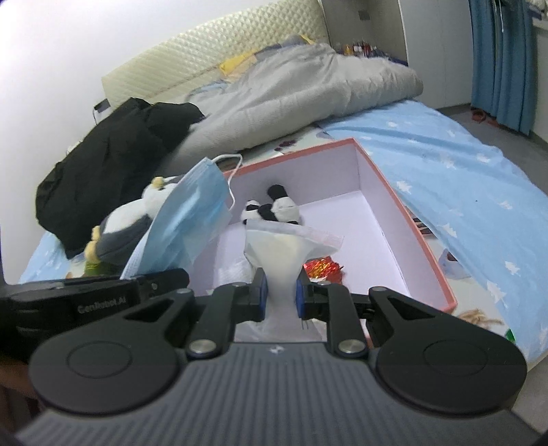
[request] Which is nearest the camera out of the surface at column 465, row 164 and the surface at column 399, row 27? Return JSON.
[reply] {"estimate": "surface at column 465, row 164"}
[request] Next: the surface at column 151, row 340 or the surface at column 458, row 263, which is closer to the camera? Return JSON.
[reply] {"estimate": "surface at column 151, row 340"}
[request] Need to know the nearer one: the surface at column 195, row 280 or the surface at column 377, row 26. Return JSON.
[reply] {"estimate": "surface at column 195, row 280"}
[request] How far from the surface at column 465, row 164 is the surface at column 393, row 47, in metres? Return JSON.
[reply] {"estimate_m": 1.526}
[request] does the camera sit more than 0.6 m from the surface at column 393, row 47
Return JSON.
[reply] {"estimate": true}
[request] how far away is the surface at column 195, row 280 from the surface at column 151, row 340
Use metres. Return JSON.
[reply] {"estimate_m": 0.337}
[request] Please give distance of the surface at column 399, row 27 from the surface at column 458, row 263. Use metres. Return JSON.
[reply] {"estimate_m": 1.714}
